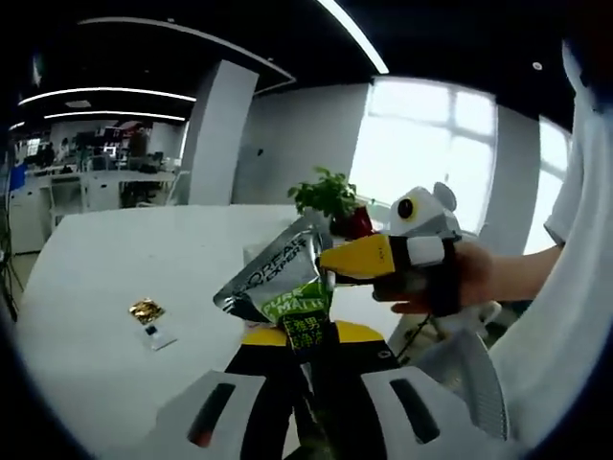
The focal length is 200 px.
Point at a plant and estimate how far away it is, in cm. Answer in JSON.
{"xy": [330, 195], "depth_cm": 102.3}
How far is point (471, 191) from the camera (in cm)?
174.6
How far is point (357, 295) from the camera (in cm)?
56.0
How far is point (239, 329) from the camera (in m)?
0.341
